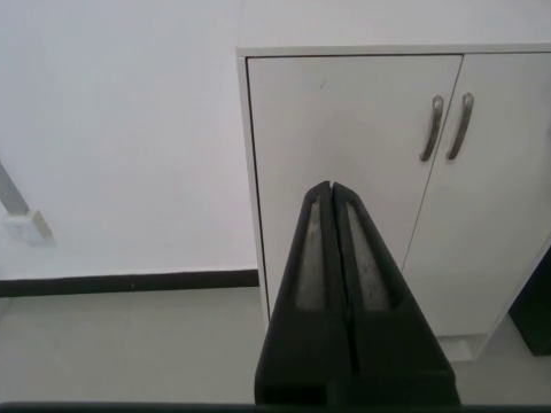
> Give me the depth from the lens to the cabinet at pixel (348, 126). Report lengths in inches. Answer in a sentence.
The camera is separated from the cabinet at pixel (348, 126) by 20.7 inches.
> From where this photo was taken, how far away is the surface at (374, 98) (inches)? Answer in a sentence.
By my estimate, the surface at (374, 98) is 19.6 inches from the camera.
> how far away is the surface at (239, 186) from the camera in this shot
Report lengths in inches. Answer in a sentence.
Measured from the camera, the surface at (239, 186) is 38.4 inches away.
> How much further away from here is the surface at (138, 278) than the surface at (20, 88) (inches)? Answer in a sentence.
Along the optical axis, the surface at (138, 278) is offset behind the surface at (20, 88) by 14.8 inches.
